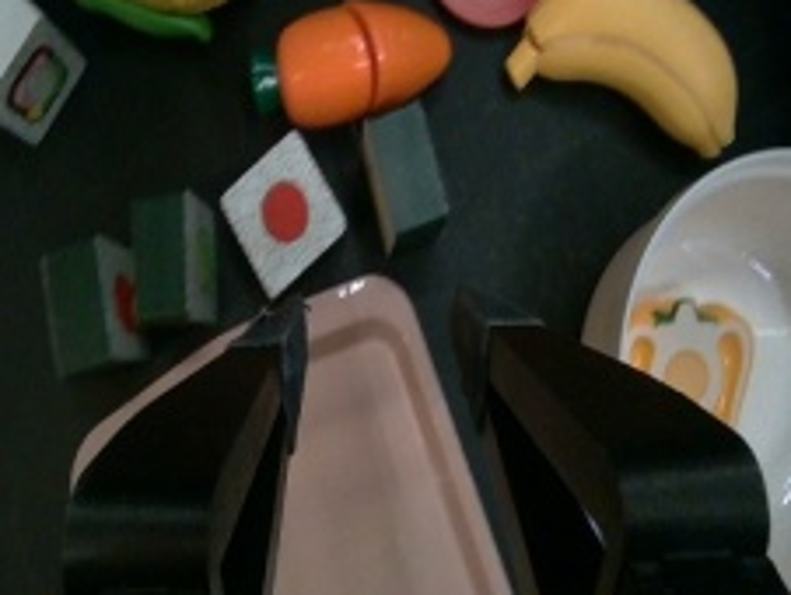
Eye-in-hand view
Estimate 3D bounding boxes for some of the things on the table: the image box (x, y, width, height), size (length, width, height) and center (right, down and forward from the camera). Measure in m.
orange toy carrot: [252, 0, 200, 130]; [0.079, 0.033, 0.031]; [-0.017, -0.073, 0.224] m

